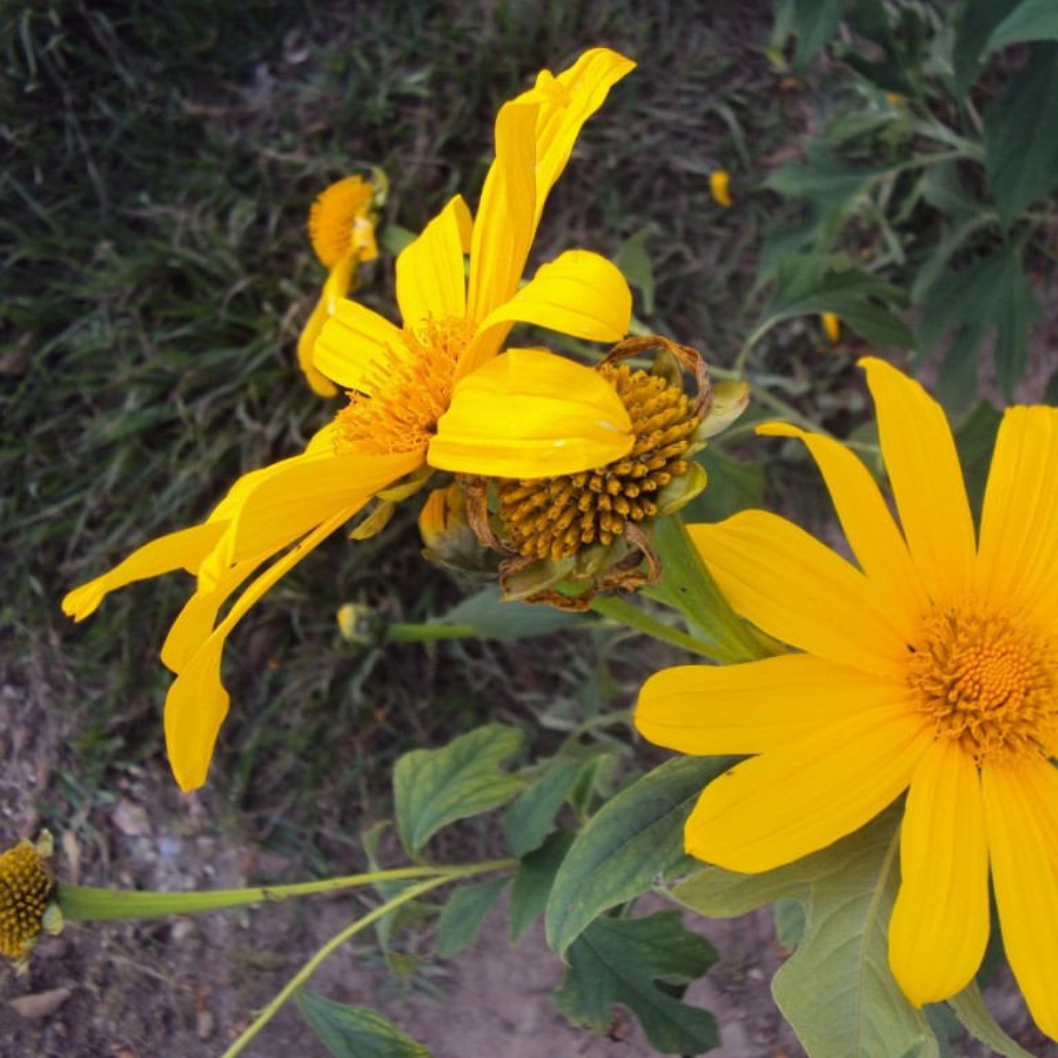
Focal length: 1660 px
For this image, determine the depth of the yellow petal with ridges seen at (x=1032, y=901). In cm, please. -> Around 27.1 centimetres.
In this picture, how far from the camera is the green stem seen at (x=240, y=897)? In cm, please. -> Around 31.7 centimetres.
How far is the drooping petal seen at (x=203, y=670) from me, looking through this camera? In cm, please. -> Around 25.4 centimetres.
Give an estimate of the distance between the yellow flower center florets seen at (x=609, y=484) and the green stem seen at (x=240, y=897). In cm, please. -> Around 13.1 centimetres.
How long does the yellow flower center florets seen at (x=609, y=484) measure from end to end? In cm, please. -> Around 3.4 centimetres.
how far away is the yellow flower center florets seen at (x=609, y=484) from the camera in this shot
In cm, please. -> Around 24.1 centimetres.
